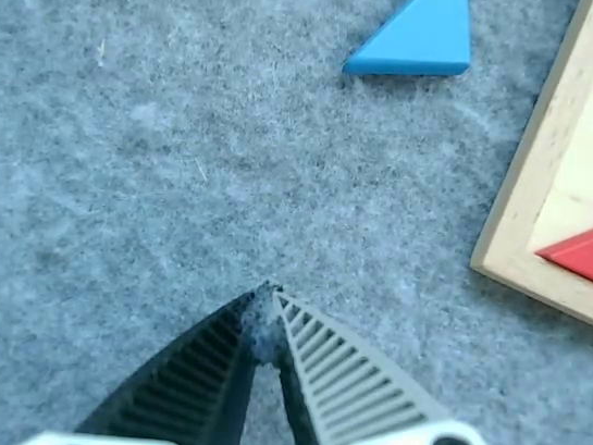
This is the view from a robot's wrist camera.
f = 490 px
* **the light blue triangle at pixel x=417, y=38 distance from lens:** 5.2 inches.
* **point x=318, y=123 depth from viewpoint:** 5.3 inches.
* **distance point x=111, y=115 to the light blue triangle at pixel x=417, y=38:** 3.3 inches.
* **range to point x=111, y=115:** 5.2 inches.
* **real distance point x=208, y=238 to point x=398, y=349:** 2.3 inches.
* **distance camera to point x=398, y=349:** 5.2 inches.
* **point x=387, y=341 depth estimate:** 5.2 inches.
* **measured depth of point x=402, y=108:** 5.4 inches.
